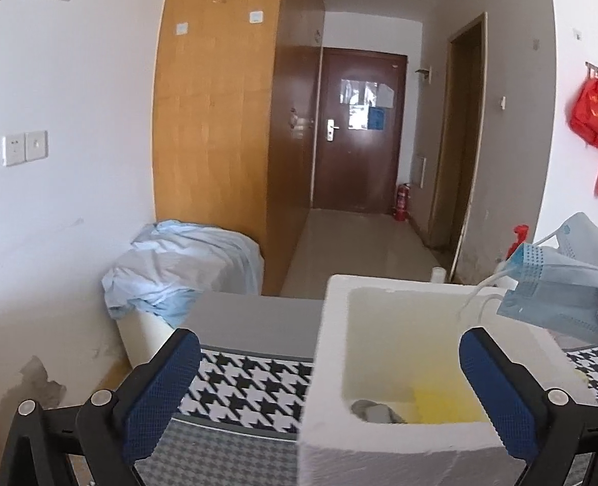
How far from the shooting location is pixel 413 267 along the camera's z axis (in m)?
2.420

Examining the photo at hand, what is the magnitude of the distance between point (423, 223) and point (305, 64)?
1.923 m

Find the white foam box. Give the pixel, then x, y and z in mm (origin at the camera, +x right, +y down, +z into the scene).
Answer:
[378,465], at (34, 104, 115)

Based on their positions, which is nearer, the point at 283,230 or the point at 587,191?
the point at 587,191

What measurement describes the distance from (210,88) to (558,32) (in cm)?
164.4

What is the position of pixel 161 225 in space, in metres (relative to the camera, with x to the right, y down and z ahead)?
(-0.675, -0.081, 1.430)

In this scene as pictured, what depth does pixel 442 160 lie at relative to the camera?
2.513m

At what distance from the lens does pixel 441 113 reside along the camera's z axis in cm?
249.3

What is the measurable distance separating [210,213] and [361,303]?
1294 millimetres

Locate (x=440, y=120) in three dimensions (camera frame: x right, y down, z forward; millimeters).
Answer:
(1290, -1141, 2537)

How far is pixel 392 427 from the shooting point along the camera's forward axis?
12.4 cm

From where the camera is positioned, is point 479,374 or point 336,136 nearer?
point 479,374

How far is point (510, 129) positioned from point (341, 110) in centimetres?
242.9

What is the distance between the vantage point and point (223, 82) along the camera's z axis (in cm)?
122.1

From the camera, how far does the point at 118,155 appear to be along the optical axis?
110.7 centimetres

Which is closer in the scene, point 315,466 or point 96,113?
point 315,466

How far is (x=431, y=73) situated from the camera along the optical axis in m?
2.750

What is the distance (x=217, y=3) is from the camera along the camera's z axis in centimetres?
108.2
